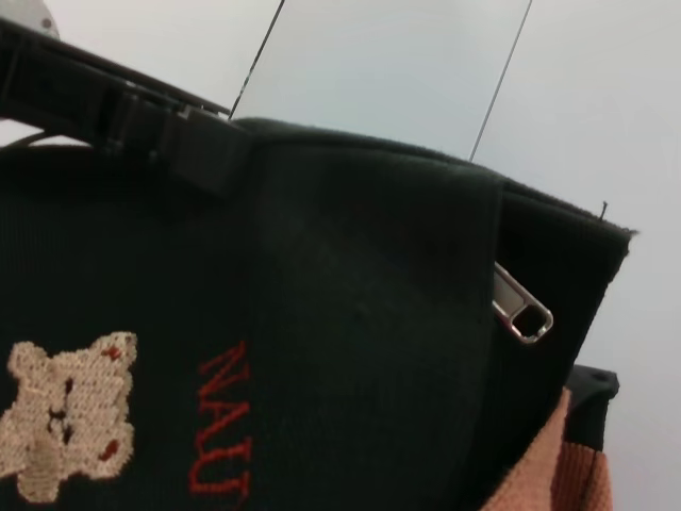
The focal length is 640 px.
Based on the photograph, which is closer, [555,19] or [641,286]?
[641,286]

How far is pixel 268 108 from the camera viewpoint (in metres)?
0.845

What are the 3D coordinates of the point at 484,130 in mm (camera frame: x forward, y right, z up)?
(646, 137, 127)

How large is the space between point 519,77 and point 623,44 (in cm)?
9.6

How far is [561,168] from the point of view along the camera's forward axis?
584mm

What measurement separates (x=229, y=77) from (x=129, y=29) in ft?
0.468

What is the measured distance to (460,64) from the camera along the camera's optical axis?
2.289 ft

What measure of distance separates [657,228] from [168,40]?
23.41 inches

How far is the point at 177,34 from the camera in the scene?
804 mm

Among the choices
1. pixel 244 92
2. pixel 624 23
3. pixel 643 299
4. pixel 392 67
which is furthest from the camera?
pixel 244 92

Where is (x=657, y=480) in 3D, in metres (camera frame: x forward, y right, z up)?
(0.452, 0.215, -0.155)

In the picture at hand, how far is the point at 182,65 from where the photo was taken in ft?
2.669

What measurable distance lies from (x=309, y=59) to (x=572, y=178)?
1.339 feet

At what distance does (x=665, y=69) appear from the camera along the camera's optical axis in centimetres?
56.9

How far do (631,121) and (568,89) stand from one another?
0.240ft

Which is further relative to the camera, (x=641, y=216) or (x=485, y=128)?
(x=485, y=128)

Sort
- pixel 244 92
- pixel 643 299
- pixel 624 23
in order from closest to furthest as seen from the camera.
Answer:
1. pixel 643 299
2. pixel 624 23
3. pixel 244 92

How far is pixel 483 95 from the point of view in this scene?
66.4 centimetres

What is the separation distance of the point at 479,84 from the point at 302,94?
244mm

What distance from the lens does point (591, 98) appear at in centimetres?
59.7

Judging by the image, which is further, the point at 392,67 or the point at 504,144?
the point at 392,67

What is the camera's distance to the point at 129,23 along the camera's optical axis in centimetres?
76.1

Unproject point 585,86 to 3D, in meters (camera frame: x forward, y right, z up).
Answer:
(0.605, 0.221, 0.159)
